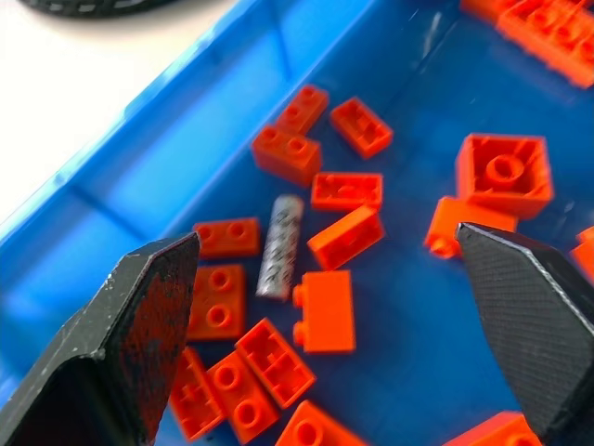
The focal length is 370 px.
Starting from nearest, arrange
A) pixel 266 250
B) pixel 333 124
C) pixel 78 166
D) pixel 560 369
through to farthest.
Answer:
pixel 560 369 < pixel 78 166 < pixel 266 250 < pixel 333 124

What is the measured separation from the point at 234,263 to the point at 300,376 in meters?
0.057

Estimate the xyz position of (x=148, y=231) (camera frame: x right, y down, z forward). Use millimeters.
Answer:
(-68, 4, 168)

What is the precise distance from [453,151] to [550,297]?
12.7 cm

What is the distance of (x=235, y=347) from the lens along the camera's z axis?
5.79 inches

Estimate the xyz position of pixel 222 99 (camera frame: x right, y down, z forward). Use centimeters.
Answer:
(-3.5, -5.7, 16.9)

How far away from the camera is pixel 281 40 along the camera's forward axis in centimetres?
18.4

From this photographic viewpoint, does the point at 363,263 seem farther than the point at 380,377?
Yes

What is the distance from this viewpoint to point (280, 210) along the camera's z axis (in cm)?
16.2

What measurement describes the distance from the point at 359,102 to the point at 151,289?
0.162m

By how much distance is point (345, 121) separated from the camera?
0.184 meters

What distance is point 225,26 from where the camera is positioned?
15.7cm

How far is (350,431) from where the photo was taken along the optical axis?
0.131m

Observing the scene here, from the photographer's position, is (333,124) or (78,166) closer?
(78,166)

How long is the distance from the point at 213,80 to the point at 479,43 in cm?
15.1

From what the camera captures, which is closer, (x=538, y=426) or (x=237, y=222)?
(x=538, y=426)

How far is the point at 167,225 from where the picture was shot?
174 millimetres

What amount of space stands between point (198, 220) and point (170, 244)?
3.83 inches

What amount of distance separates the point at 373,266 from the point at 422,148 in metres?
0.066

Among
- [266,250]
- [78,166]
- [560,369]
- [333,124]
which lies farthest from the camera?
[333,124]

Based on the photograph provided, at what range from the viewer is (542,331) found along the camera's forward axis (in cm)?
6.5

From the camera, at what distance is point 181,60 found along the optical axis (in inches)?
5.86

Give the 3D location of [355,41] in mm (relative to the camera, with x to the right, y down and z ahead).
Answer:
(34, -109, 217)
